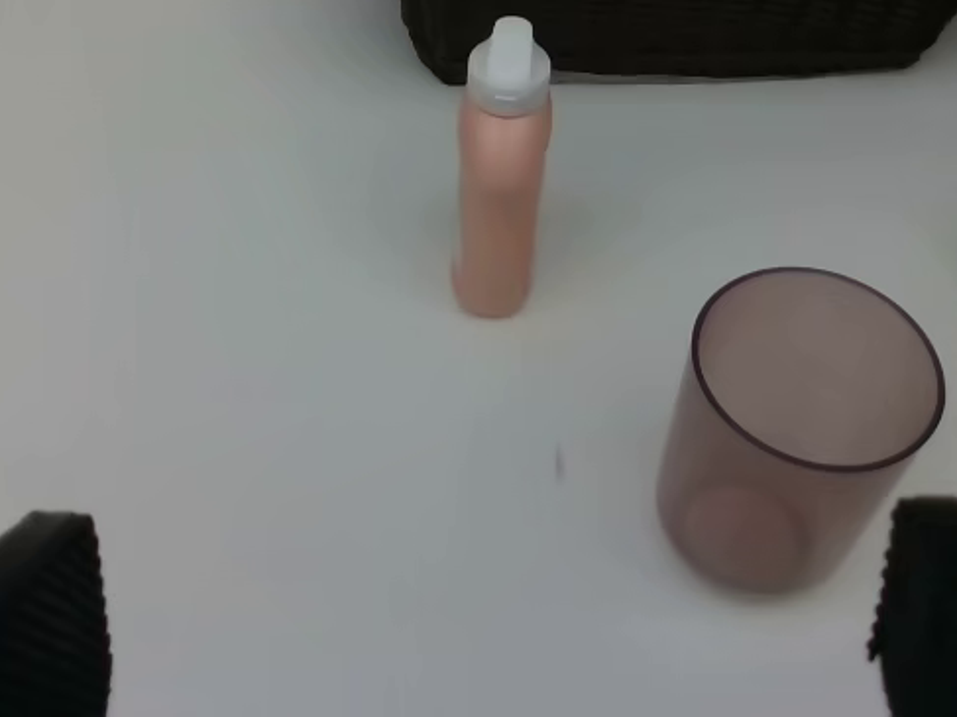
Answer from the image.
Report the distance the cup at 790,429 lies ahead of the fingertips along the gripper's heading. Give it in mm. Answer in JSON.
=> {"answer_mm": 244}
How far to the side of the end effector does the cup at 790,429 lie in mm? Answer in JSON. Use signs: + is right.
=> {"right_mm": 109}
